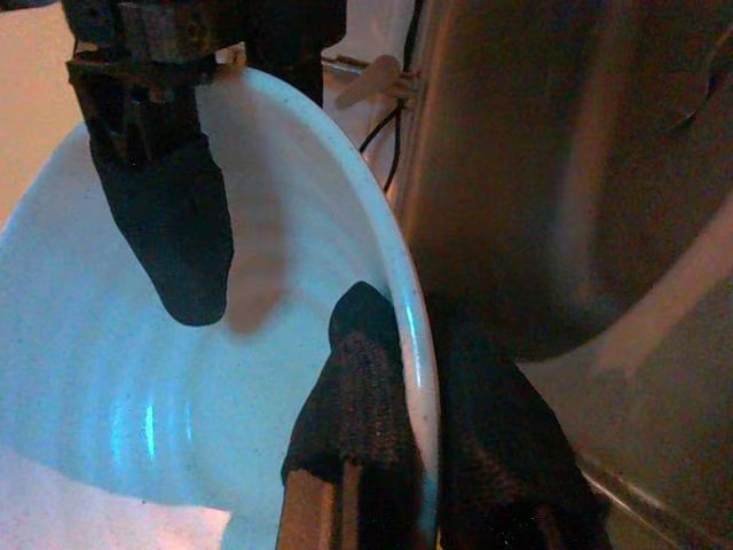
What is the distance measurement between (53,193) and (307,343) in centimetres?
9.0

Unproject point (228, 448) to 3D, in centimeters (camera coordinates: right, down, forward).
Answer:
(-4.5, 5.4, 14.8)

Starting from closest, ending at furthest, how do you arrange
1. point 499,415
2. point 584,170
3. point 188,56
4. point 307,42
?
point 499,415 → point 188,56 → point 307,42 → point 584,170

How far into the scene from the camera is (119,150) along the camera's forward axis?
0.355 ft

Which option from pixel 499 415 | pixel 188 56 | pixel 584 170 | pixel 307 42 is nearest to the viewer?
pixel 499 415

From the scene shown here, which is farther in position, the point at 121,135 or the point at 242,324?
the point at 242,324

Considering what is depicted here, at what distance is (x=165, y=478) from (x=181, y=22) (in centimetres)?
13.5

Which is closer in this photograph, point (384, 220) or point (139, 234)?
point (384, 220)

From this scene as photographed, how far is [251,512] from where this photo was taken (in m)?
0.138

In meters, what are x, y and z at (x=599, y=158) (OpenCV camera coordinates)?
(0.213, -0.111, 0.437)

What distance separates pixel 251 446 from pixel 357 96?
1.287ft

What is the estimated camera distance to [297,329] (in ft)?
0.440

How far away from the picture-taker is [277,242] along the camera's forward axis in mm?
132

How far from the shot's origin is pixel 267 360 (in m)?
0.142

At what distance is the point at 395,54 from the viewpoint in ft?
1.758

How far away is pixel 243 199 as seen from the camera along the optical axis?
0.427ft

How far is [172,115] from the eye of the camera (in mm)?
103

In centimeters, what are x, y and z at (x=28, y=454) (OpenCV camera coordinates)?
(-11.1, 5.7, 15.1)

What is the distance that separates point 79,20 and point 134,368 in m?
0.112

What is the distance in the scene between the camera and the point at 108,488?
0.501 feet

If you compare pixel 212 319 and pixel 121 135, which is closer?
pixel 121 135

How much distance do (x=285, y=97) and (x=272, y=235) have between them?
49 mm

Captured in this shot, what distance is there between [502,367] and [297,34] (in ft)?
0.312
